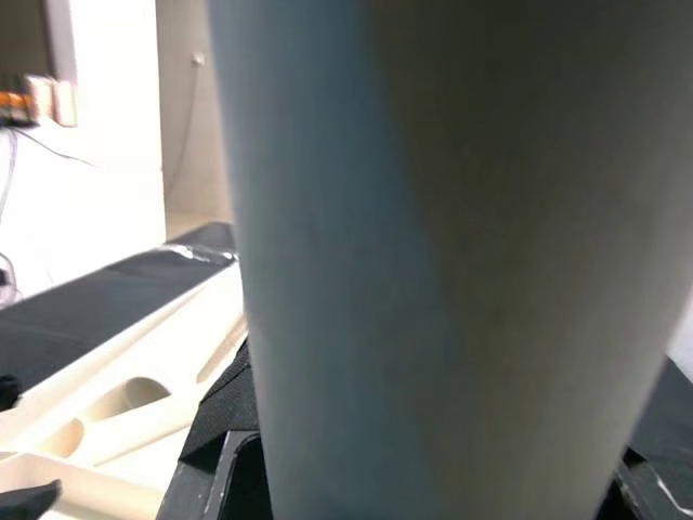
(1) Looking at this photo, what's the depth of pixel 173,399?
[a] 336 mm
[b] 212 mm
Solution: a
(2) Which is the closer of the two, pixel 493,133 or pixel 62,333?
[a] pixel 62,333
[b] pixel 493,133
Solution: b
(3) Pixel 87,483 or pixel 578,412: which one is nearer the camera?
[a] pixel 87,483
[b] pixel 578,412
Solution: b
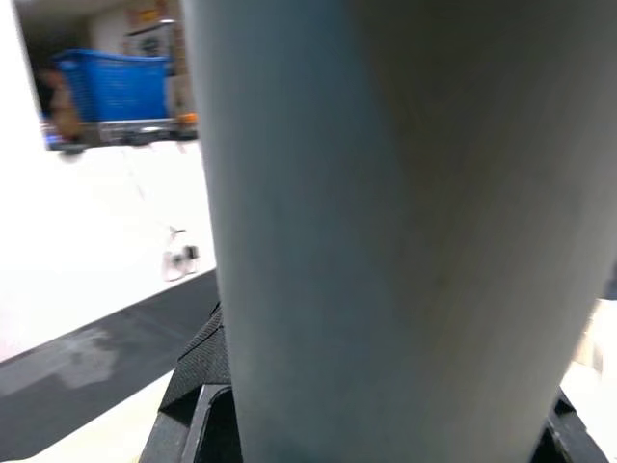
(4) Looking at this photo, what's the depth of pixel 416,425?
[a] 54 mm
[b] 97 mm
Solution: a
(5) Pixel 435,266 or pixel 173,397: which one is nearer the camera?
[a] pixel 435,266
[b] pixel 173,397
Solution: a
